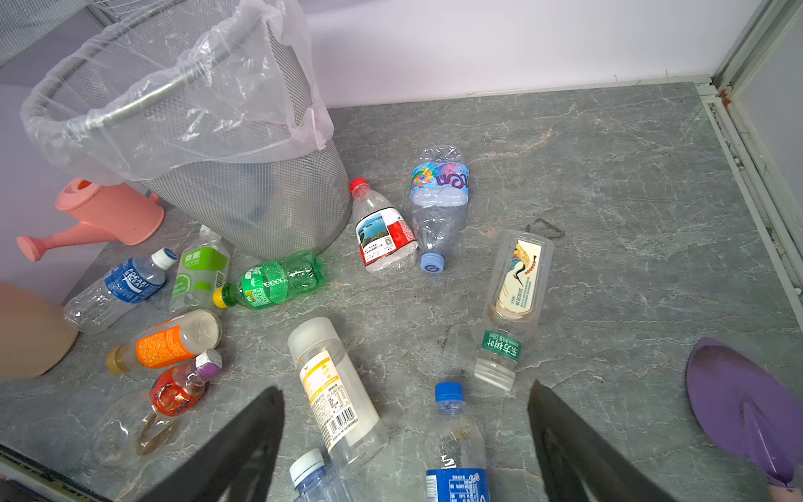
Q: If a tool sweeps the green bottle located at <272, 283> leftward in the camera image, does the green bottle located at <272, 283> get closer to the purple trowel?
A. no
B. yes
A: A
Q: If a background remover erased everything farther away than the nearer of the purple trowel and the green bottle located at <272, 283>, would the purple trowel be erased?
A. yes
B. no
A: B
Q: If a crop box centered on the purple trowel were slid until it was centered on the green bottle located at <272, 283>, would it slide right or left?
A. right
B. left
A: B
Q: If this picture were rotated 90 degrees counterclockwise, which of the purple trowel or the green bottle located at <272, 283> would be further left?
A. the purple trowel
B. the green bottle
A: B
Q: Which wording, closer to or farther from, turns 'the purple trowel is ___ the lens than the green bottle located at <272, 283>' into a correct statement?
A. farther from
B. closer to
A: B
